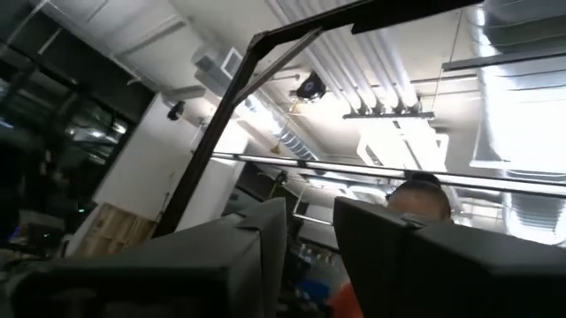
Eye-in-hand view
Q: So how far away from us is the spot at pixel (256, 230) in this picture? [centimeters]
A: 6.3 cm
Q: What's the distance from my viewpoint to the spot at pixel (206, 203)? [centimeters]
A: 482.8 cm
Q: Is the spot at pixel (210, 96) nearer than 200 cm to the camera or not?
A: no
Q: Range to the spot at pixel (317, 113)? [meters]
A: 3.357 m
